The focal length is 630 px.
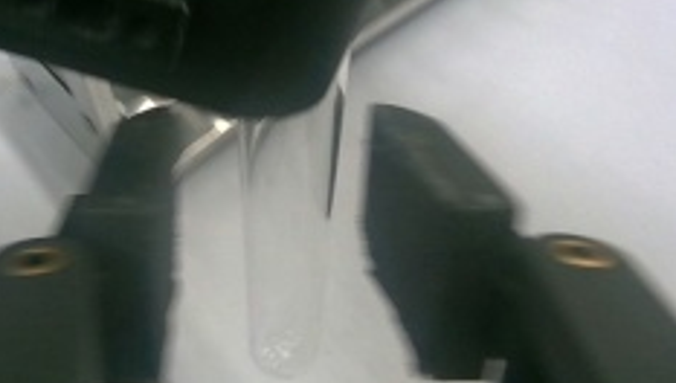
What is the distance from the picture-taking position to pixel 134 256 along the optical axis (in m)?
0.072

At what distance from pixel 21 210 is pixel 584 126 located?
20.5 centimetres

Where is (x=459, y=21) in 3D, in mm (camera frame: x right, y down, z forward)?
(50, -72, 276)

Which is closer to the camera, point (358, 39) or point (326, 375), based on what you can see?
point (326, 375)

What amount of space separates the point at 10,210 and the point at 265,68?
188 mm

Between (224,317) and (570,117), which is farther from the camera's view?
(570,117)

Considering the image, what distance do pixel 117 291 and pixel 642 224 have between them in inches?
7.42

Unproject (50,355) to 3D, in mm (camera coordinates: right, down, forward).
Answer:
(-26, 15, 54)

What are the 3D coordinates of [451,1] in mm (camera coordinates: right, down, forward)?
(48, -83, 285)

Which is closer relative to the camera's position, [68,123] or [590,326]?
[590,326]

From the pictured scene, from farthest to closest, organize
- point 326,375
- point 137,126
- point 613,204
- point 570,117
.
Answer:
point 570,117 > point 613,204 > point 326,375 > point 137,126

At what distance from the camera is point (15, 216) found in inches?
8.40

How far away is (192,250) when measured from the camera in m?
0.207

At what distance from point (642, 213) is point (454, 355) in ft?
0.518

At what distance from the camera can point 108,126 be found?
0.590 feet

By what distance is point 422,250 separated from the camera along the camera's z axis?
84 millimetres

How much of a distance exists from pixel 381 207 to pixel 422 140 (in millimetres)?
11

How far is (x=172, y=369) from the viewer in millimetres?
184

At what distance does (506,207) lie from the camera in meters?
0.080

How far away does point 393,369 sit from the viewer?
18.7 cm

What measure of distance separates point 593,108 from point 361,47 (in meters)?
0.089

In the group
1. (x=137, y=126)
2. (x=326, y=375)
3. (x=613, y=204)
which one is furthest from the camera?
(x=613, y=204)

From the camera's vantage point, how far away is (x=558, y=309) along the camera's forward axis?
6.9 cm
